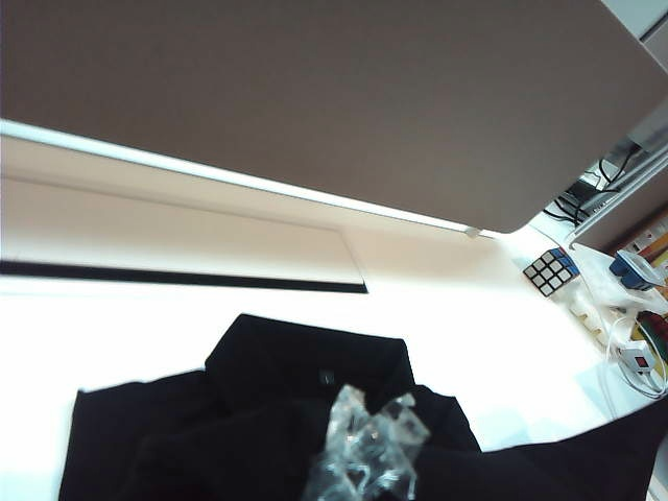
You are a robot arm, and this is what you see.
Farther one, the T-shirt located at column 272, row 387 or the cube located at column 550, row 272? The cube.
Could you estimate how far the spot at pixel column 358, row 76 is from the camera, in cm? 44.9 centimeters.
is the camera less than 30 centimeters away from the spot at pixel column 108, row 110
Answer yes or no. No.
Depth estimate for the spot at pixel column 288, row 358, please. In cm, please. 38.2 centimeters.
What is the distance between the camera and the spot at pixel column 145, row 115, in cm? 41.8 centimeters.
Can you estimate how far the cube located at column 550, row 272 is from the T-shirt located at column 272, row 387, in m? 0.613 meters.
